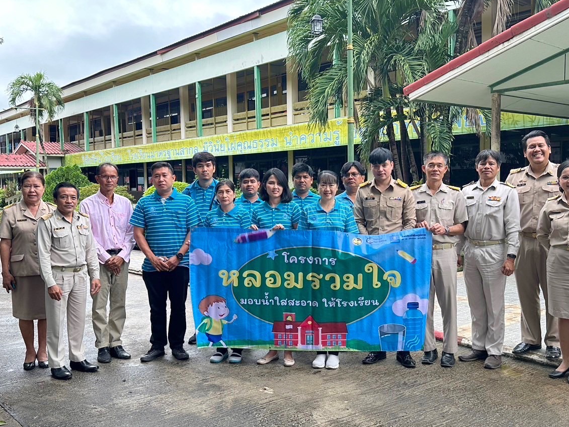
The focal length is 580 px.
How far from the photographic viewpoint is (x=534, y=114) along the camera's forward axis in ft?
41.1

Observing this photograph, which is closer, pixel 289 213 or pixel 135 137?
pixel 289 213

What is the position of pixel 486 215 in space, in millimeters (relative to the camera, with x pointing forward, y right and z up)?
(4791, 1701, -12)

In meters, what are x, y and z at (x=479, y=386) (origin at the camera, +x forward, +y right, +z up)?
(4.39, 1.51, -1.34)

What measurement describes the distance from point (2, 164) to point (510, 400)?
3942cm

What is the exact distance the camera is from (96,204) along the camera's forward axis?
5.38 m

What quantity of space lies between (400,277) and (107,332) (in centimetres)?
273

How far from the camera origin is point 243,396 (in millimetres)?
4351

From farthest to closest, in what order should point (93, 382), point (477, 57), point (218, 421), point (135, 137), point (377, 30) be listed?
point (135, 137) > point (377, 30) > point (477, 57) > point (93, 382) > point (218, 421)

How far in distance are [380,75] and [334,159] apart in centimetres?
1095

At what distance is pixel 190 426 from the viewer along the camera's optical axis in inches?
151

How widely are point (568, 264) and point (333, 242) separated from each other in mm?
1892

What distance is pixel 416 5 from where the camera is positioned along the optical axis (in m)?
12.6

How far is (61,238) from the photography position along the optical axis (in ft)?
16.0

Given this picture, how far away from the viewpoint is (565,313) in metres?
4.41

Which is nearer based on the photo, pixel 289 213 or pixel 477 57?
pixel 289 213

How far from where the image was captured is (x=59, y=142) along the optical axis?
151 ft

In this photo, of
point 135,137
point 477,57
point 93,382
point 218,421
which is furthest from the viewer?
point 135,137

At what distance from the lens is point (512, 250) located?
4.73 m

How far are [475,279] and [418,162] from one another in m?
15.1

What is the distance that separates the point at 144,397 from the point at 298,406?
1.19m

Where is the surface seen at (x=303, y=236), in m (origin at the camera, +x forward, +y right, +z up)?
(5.05, 0.17, -0.20)

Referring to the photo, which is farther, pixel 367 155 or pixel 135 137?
pixel 135 137
